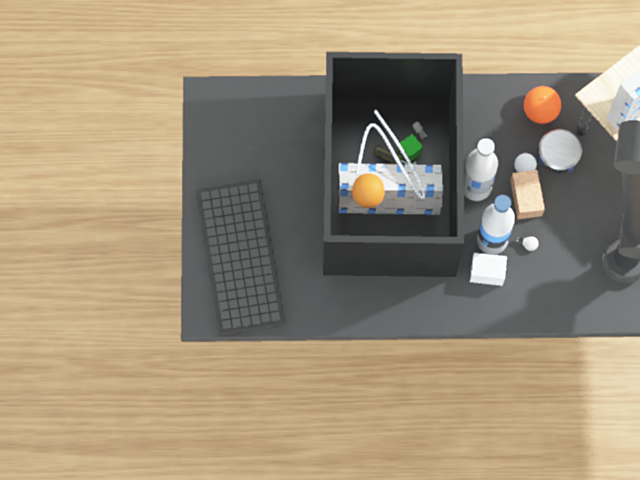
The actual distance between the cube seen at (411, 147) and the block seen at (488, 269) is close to 0.3 m.
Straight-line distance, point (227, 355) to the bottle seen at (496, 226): 1.1 m.
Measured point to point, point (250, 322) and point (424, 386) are 0.9 m apart.
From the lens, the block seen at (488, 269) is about 3.9 m away.
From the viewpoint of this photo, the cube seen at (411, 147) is 4.0 m away.
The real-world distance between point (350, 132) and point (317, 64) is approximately 0.9 m.
